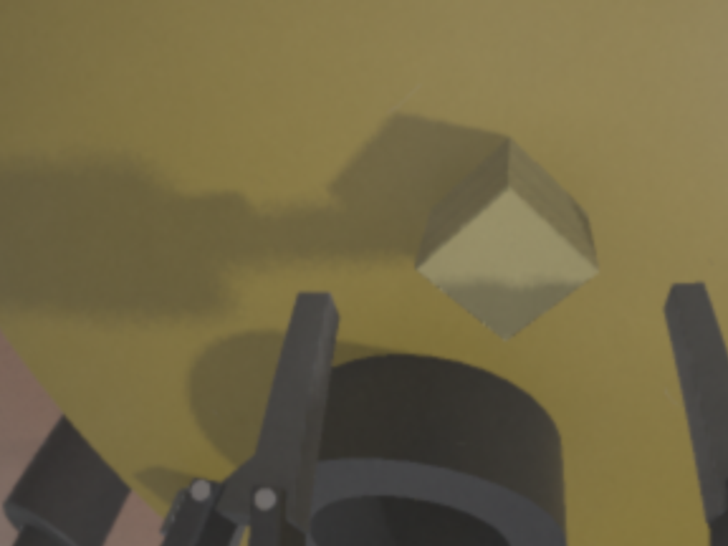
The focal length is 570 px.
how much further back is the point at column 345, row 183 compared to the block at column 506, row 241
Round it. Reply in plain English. Measured from the camera, the point at column 345, row 183 sits behind the block at column 506, row 241 by 4 centimetres.
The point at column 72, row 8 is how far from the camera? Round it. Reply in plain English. The point at column 72, row 8 sits 16 centimetres from the camera.
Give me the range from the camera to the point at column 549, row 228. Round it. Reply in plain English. In camera coordinates, the point at column 549, row 228 has a depth of 13 centimetres.
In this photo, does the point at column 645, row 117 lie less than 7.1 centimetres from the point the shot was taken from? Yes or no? no
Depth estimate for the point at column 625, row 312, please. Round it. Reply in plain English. Measured from the camera, the point at column 625, row 312 is 17 centimetres away.
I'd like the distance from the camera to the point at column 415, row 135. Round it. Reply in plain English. The camera is separated from the point at column 415, row 135 by 16 centimetres.
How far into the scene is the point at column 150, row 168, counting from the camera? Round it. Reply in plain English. The camera's distance to the point at column 150, row 168 comes out to 19 centimetres.
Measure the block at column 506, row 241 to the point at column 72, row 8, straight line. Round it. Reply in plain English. Straight-line distance, the block at column 506, row 241 to the point at column 72, row 8: 16 centimetres.
